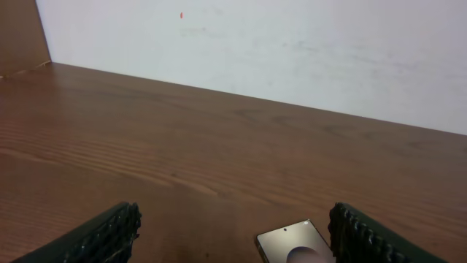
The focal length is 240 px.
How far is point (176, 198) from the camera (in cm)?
30.3
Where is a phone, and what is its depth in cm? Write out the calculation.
Pixel: (292, 244)
Edges: (255, 241), (325, 241)
Apparent span = 325 - 255 = 70 px
True span: about 8.0 cm
Distance from the camera = focal length * true span / apparent span = 240 * 8.0 / 70 = 27.4 cm
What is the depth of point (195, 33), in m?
0.546
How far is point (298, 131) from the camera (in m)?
0.497
